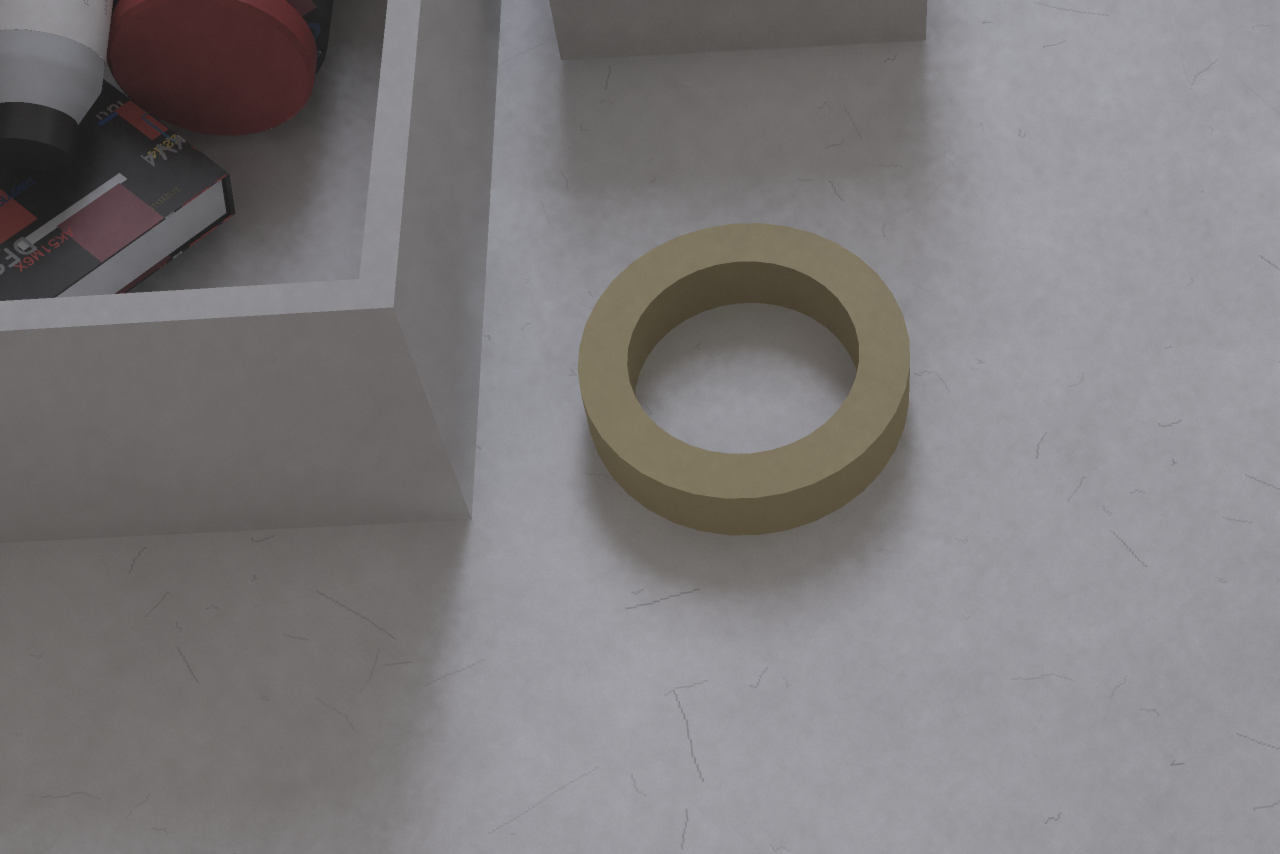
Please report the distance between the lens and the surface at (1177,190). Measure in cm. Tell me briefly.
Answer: The depth of the surface at (1177,190) is 65.5 cm.
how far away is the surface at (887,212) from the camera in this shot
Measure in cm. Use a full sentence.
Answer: From the viewpoint of this photo, the surface at (887,212) is 66.4 cm away.
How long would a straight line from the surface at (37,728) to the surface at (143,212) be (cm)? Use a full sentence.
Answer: As the crow flies, the surface at (37,728) to the surface at (143,212) is 18.1 cm.
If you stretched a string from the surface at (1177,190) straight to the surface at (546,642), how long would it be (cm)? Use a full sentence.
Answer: The vector from the surface at (1177,190) to the surface at (546,642) has a length of 27.4 cm.
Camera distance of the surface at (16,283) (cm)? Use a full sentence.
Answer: The camera's distance to the surface at (16,283) comes out to 62.8 cm.
